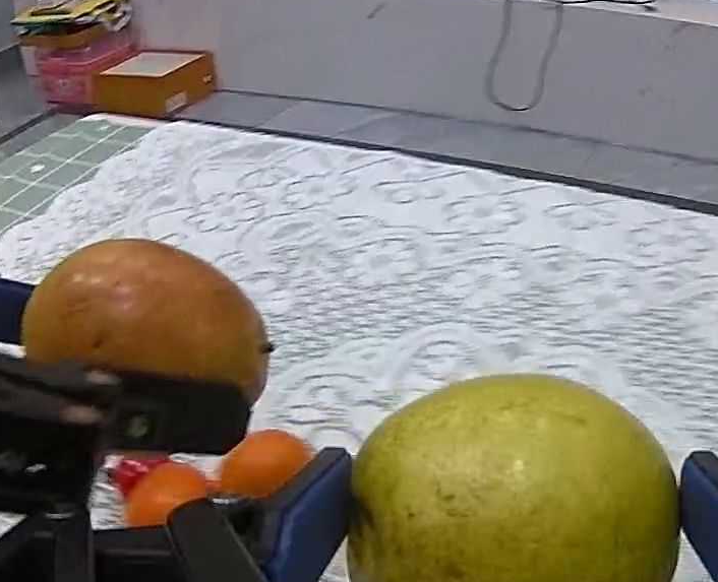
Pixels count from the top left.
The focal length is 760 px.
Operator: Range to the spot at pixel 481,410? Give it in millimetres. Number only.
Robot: 127
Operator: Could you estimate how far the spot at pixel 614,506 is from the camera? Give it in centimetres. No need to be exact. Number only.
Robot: 11
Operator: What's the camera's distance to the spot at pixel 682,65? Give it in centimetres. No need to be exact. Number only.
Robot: 140
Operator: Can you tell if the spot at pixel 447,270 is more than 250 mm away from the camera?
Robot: yes
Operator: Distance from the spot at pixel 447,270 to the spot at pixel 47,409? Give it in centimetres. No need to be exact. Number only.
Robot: 40
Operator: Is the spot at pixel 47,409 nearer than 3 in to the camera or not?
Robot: no
